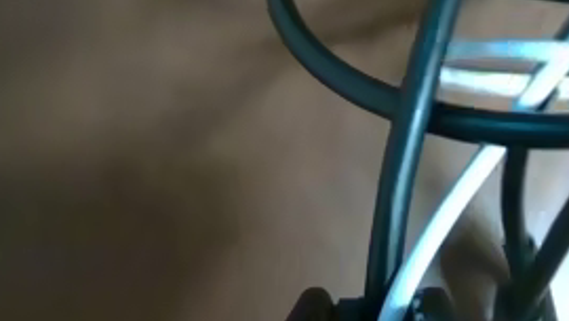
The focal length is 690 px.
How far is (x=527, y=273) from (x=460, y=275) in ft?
0.06

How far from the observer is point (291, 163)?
0.17 m

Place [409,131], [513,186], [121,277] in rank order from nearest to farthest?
[409,131] → [513,186] → [121,277]

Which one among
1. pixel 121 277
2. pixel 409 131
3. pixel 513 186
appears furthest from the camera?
pixel 121 277

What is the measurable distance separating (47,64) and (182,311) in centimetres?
6.7

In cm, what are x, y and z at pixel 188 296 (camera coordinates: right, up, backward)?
(-2.1, -3.1, -16.5)

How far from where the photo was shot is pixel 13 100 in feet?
0.56

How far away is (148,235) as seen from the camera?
16.7 cm

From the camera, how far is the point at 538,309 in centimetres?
15.1

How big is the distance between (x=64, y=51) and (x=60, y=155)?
0.03m

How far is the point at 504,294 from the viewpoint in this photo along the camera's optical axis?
0.15 m

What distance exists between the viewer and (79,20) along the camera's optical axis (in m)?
0.17

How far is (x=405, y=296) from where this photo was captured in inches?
3.48

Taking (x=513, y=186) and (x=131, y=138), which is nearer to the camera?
(x=513, y=186)

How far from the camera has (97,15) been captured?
0.561 feet

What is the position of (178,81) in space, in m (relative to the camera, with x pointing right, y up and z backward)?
(-0.025, 0.019, -0.168)

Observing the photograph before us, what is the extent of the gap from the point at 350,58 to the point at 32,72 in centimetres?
7.6

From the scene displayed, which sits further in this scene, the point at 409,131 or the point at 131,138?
the point at 131,138

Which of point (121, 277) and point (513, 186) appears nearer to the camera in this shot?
point (513, 186)

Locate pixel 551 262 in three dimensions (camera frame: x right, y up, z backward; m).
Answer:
(0.057, -0.022, -0.144)

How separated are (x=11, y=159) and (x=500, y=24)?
0.12m

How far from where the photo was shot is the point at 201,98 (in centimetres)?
16.7

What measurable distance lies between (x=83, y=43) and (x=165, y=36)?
0.02 metres
